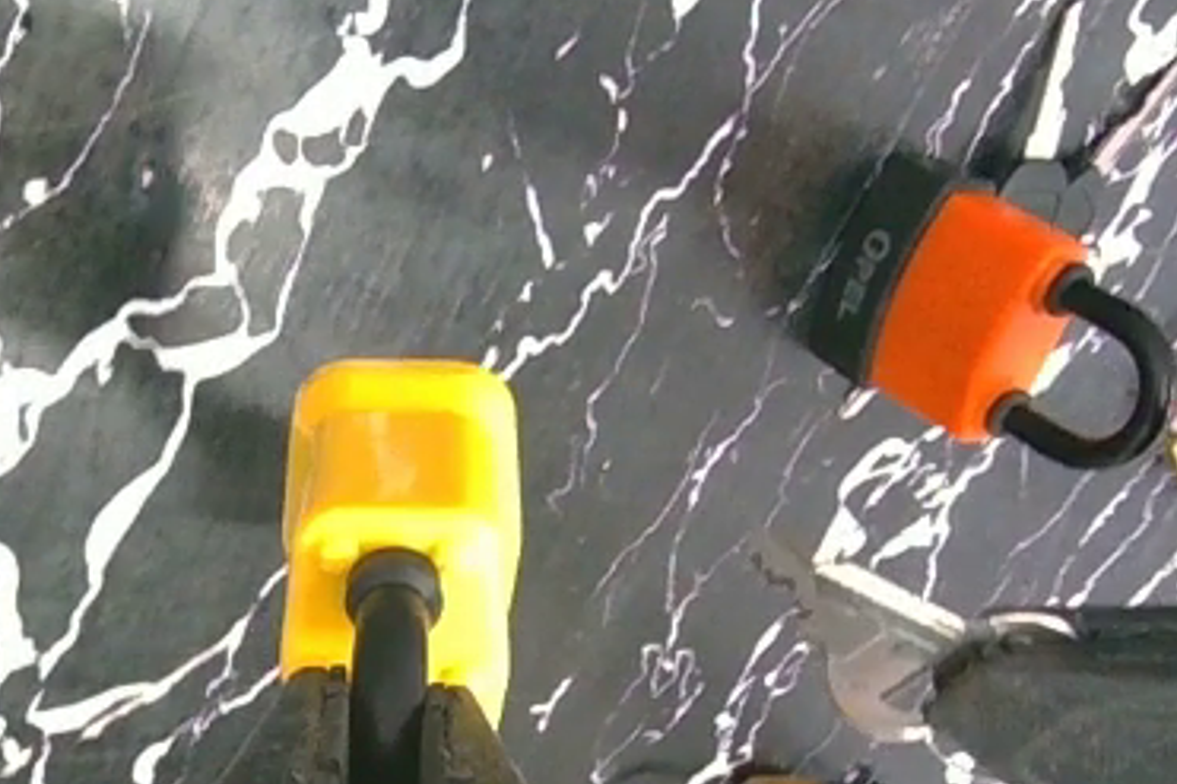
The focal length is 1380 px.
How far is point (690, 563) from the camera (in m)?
0.319
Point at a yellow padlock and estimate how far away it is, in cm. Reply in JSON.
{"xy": [398, 480], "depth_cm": 15.2}
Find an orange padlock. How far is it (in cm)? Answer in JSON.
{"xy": [962, 312], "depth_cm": 26.0}
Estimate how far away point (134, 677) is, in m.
0.253
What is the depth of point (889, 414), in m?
0.325
